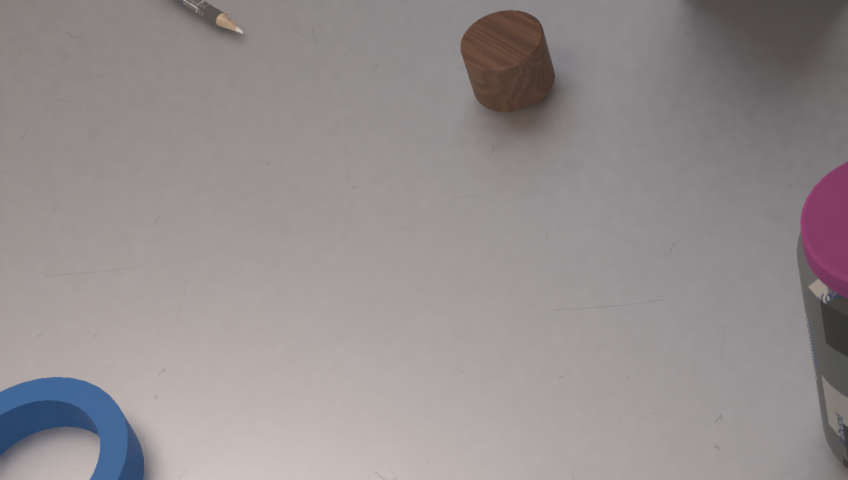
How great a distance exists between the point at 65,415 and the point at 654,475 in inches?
12.16

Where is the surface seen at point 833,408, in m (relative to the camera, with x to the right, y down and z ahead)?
(0.179, 0.074, 0.863)

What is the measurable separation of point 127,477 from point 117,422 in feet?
0.100

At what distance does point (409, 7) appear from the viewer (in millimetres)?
1174

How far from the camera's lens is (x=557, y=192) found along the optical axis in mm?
1051

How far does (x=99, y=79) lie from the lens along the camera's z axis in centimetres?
120.0

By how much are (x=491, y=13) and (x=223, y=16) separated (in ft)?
0.608

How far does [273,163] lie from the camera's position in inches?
43.98

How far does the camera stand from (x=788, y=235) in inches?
39.18

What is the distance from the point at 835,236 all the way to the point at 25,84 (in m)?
0.592

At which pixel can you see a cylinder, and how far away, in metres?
[507, 60], 1.075 metres

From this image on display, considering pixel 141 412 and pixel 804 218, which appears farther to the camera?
pixel 141 412

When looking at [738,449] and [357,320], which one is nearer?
[738,449]

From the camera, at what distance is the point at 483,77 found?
1.081m

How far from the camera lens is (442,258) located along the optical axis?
104.1 centimetres

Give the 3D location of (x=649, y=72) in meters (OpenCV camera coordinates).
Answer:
(0.125, -0.093, 1.092)

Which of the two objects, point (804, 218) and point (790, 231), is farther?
point (790, 231)

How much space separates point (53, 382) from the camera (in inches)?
40.06
